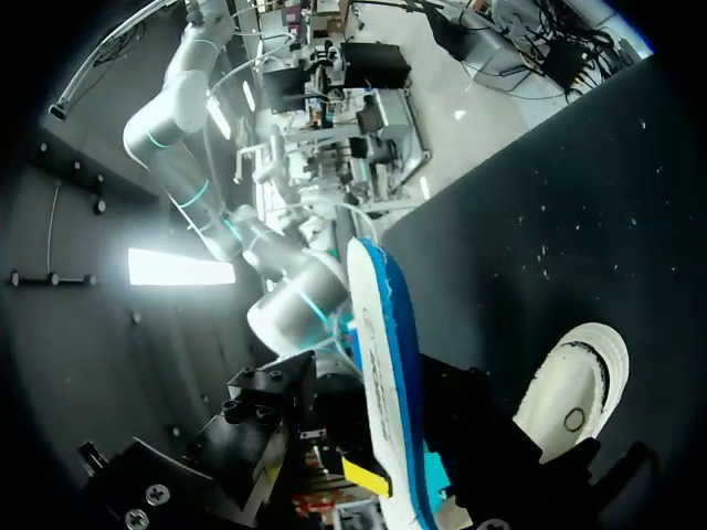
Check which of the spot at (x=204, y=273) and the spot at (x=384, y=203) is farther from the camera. The spot at (x=204, y=273)
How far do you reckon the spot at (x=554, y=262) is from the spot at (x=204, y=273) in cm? 291 centimetres
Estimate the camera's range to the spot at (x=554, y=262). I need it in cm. 15 centimetres
